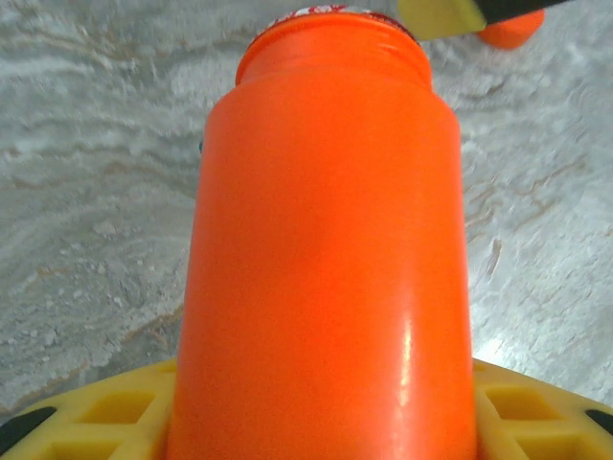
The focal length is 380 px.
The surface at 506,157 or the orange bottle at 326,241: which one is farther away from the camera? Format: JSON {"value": "surface at 506,157"}
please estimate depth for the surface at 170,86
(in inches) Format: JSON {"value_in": 8.8}
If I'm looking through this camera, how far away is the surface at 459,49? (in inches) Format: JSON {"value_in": 10.7}
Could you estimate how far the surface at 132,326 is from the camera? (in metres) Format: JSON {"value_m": 0.183}
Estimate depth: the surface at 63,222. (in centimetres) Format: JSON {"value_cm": 19.1}
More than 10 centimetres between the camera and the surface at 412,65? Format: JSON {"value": false}
